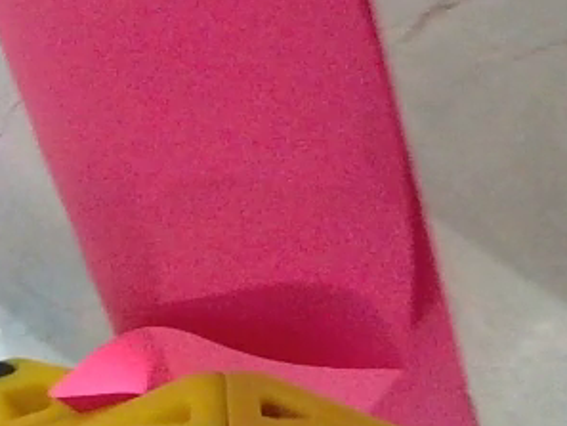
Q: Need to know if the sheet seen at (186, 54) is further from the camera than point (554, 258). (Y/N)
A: Y
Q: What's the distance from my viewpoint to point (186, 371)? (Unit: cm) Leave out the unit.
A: 16.5
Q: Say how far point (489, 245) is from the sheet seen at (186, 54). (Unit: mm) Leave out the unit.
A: 60
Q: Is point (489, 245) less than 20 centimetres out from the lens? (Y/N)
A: Y
